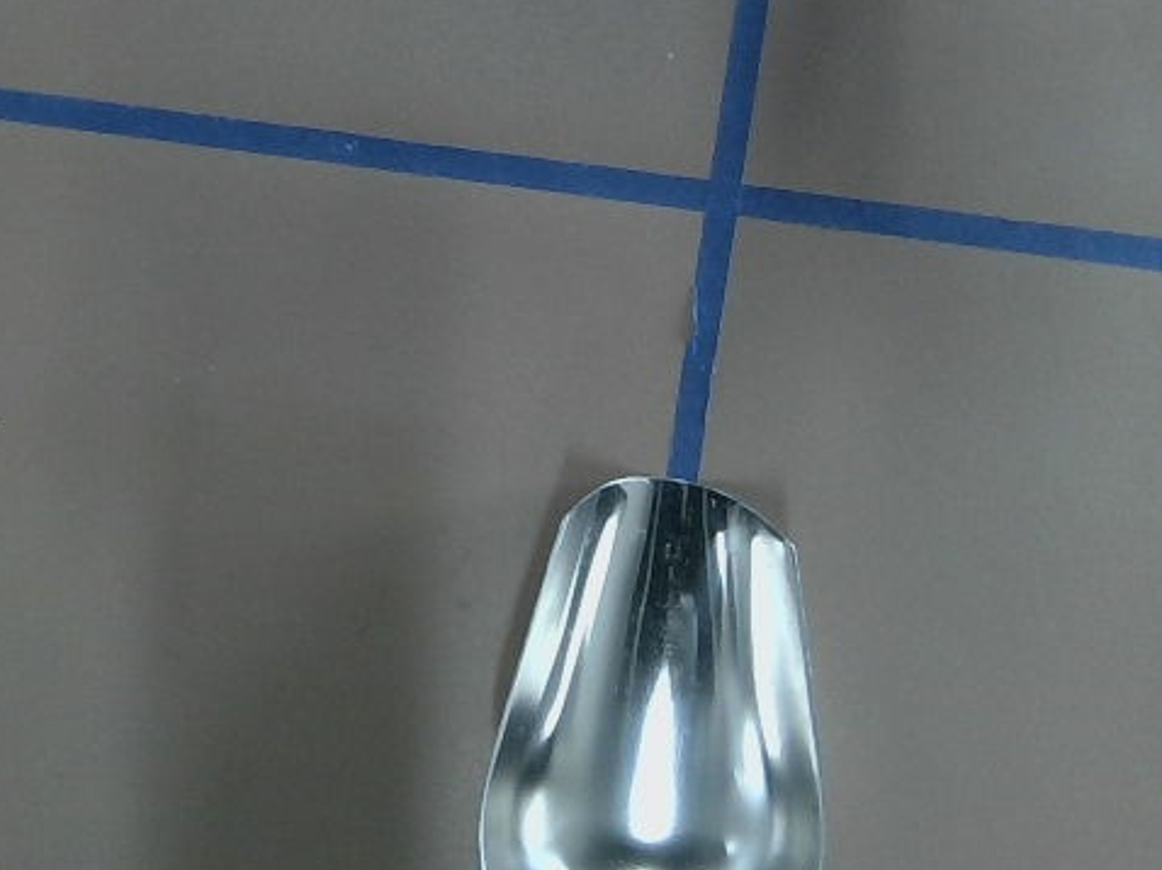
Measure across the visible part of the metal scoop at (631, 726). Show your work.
Actual size ≈ 9.3 cm
Edges: (501, 726), (813, 726)
Size in pixels = 813 - 501 = 312 px
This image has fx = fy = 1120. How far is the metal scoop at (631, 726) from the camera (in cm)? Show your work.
Distance = focal length * actual size / size in pixels = 1120 * 9.3 / 312 = 33.4 cm
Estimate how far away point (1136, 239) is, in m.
0.346
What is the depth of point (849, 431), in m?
0.351
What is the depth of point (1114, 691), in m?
0.349
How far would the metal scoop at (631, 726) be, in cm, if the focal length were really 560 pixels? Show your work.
Distance = focal length * actual size / size in pixels = 560 * 9.3 / 312 = 16.7 cm
